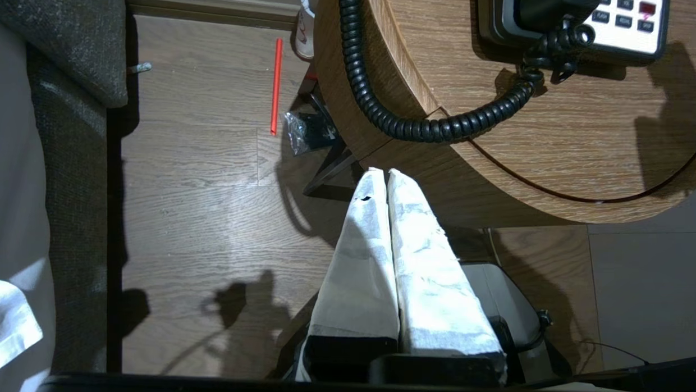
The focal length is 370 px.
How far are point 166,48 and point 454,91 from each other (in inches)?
29.26

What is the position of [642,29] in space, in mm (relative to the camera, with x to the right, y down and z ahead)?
(218, -123, 267)

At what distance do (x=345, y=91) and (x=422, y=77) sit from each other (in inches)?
3.55

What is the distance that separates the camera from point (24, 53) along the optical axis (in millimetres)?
393

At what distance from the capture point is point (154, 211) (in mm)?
735

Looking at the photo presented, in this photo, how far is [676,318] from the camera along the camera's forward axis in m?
0.832

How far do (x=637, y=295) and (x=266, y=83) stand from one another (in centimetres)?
106.0

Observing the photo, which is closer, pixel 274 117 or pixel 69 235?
pixel 69 235

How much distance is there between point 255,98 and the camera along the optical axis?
0.823 metres

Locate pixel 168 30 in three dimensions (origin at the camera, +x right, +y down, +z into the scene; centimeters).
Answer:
(-38.9, -35.9, 79.0)

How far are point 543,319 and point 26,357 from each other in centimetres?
74.0

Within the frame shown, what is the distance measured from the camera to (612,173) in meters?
0.285

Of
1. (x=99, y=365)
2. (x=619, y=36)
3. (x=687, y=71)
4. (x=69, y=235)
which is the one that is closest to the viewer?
(x=619, y=36)

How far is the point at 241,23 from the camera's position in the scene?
2.709ft

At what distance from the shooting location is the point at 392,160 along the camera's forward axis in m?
0.321

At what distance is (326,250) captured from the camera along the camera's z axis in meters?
0.831

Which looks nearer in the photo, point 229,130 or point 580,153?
point 580,153

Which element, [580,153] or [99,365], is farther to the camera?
[99,365]

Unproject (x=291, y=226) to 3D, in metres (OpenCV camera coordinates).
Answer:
(-0.125, 0.068, 0.812)

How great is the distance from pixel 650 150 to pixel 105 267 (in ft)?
2.373

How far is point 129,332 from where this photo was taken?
69.6 centimetres

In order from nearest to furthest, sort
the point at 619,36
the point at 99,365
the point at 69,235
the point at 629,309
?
the point at 619,36, the point at 69,235, the point at 99,365, the point at 629,309

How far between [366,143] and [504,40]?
0.142 metres
